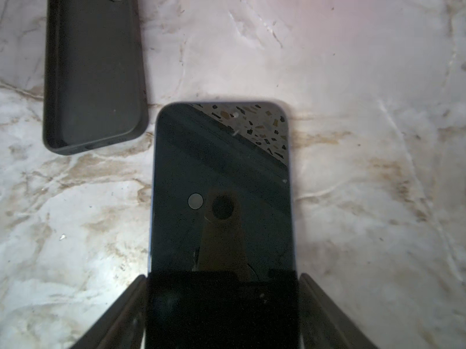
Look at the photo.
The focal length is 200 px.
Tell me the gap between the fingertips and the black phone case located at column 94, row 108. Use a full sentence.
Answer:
The gap between the jaw tips and the black phone case is about 0.137 m.
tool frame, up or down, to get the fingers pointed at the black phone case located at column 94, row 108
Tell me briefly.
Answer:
Shift up.
